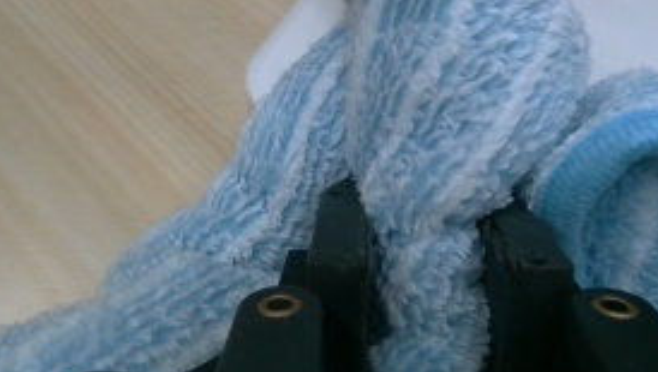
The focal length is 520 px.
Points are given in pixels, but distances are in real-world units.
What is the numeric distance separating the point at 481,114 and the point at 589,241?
3.2cm

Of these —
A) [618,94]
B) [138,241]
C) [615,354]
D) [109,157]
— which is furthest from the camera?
[109,157]

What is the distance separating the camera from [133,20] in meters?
0.162

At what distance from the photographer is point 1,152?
5.38 inches

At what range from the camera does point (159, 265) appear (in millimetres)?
95

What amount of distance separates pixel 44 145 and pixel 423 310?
0.109m

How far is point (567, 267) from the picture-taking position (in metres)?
0.066

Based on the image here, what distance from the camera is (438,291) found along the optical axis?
78mm

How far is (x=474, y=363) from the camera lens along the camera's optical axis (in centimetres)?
7.6

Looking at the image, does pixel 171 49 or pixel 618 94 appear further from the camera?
pixel 171 49

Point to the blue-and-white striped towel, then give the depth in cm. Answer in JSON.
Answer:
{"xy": [462, 92], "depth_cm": 8.4}

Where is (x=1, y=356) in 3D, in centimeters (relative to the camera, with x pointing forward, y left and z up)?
(8.5, 5.1, -2.7)

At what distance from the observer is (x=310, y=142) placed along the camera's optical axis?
98mm

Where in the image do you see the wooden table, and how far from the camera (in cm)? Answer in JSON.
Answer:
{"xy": [42, 56], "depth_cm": 15.4}

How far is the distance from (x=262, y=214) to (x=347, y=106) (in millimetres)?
25

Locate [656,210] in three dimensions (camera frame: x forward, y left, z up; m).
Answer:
(0.088, -0.058, -0.004)

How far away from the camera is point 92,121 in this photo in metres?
0.142

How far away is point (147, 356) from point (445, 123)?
2.34 inches

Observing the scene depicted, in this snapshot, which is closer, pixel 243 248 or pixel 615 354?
pixel 615 354
